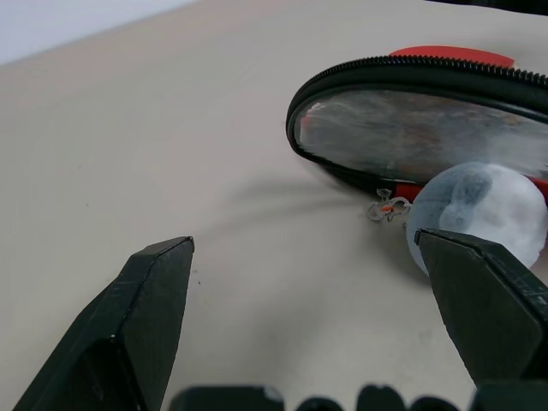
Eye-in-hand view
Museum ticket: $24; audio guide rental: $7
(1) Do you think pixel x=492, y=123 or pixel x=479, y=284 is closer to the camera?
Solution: pixel x=479, y=284
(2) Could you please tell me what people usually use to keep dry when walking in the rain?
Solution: An umbrella or raincoat
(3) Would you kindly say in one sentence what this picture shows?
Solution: A gripper is held over a light surface near a clear-sided zippered pouch and a round white object.
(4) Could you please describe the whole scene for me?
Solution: Two dark gripper fingers reach in over a pale, plain surface. On the right is a black-edged zippered pouch with a clear panel and some red parts, and a round whitish object sits in front of it, partly behind the right finger. A small clear and orange item lies beside the round object.
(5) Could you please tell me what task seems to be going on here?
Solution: Possibly picking up an object
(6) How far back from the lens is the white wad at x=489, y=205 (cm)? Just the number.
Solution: 15.6
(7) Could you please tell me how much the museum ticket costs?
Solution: $24
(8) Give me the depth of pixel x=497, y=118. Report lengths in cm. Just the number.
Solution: 12.3
